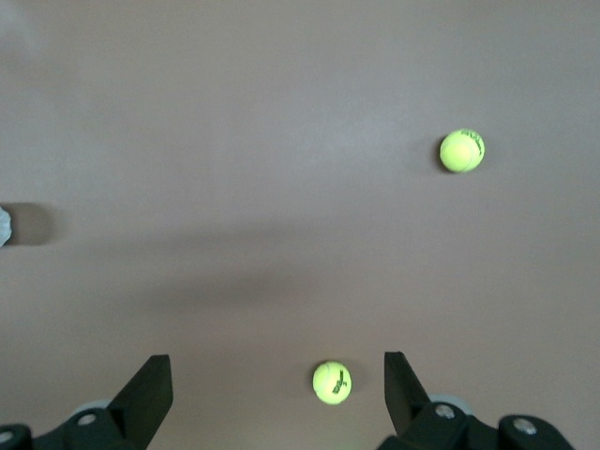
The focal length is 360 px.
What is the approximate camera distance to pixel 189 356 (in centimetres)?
67.5

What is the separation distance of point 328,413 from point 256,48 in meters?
0.67

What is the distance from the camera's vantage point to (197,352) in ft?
2.21

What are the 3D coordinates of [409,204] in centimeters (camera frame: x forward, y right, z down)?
(63.0, 18.5, -3.7)

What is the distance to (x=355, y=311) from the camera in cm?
66.0

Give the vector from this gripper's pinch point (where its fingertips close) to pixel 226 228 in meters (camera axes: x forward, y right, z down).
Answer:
(0.474, -0.123, -0.056)

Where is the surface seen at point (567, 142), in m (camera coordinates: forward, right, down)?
(0.612, 0.452, -0.142)

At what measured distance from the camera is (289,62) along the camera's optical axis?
595 mm

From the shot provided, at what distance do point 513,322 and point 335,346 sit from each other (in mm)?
330

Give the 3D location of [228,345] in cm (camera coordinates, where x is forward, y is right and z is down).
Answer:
(67.1, -13.7, 22.1)

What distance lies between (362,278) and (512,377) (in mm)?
347

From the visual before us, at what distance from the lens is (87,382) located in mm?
682

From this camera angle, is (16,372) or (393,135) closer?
(393,135)

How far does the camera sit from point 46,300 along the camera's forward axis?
2.159 ft

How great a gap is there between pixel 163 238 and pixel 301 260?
24.7cm

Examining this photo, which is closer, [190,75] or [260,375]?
[190,75]

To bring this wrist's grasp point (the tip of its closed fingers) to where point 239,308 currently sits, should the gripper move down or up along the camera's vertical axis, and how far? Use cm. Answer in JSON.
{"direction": "down", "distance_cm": 9.0}

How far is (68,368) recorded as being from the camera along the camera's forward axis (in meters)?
0.68

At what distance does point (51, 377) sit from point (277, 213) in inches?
20.97

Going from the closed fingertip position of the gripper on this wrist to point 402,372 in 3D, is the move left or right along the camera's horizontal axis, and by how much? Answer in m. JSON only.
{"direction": "right", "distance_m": 0.046}

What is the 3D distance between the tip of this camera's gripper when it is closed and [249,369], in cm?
56.2

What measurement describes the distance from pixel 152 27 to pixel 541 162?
69.1 cm

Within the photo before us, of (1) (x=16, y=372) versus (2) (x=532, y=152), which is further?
(1) (x=16, y=372)

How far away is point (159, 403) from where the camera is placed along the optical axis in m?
0.14

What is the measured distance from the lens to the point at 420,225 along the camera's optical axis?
0.64 meters
